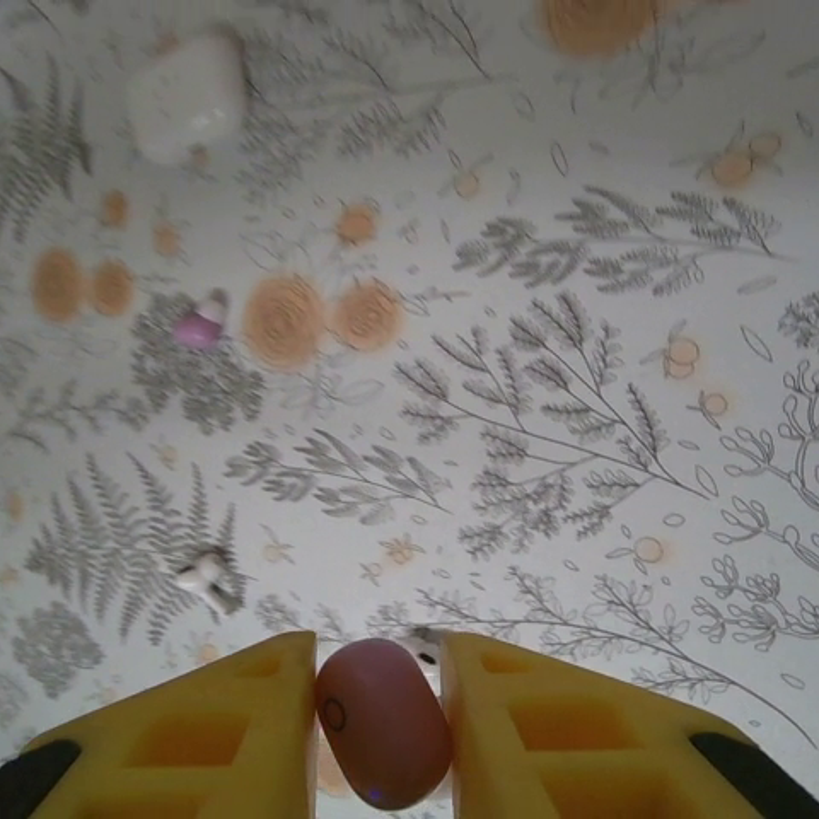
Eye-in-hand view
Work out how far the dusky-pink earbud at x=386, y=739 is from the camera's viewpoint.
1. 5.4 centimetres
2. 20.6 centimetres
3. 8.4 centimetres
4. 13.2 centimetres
3. 8.4 centimetres

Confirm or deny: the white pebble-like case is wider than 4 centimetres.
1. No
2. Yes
2. Yes

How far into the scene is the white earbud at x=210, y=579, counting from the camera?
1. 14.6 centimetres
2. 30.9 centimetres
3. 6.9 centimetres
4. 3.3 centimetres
2. 30.9 centimetres

